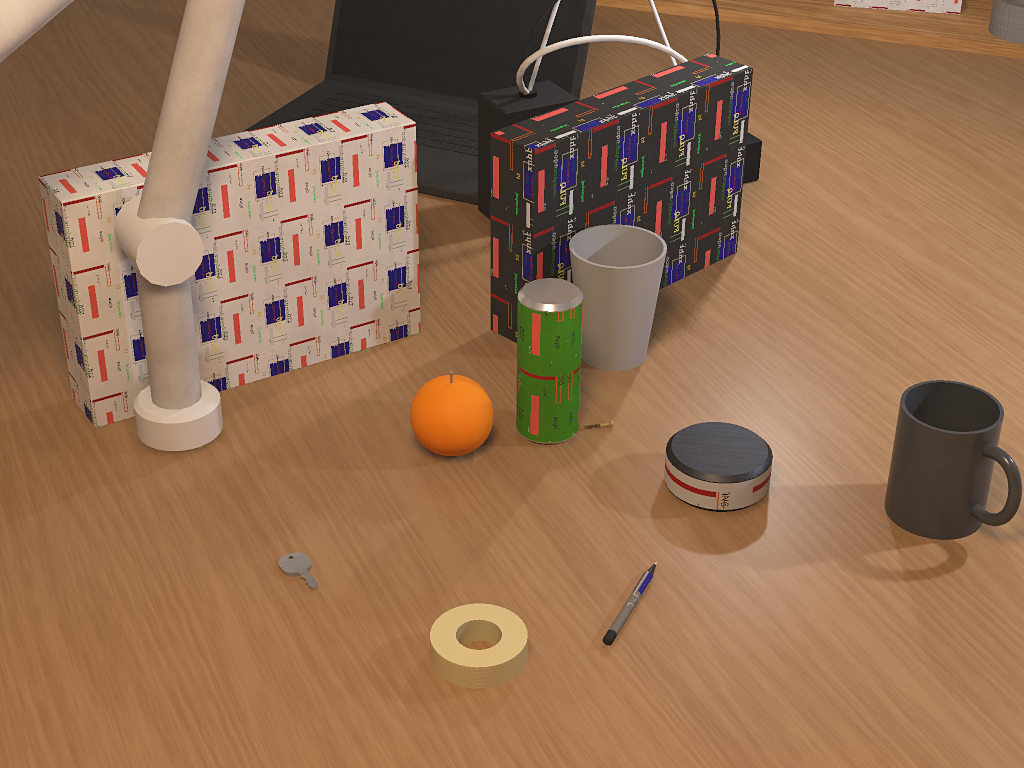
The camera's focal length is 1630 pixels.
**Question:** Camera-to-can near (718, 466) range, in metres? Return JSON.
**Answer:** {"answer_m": 1.28}

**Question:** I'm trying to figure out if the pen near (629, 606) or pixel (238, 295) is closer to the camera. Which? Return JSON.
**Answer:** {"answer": "pen near (629, 606)"}

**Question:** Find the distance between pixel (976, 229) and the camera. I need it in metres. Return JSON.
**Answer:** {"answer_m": 1.73}

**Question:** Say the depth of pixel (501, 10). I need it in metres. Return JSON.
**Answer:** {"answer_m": 1.94}

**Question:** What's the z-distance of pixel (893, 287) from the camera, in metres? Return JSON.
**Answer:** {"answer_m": 1.61}

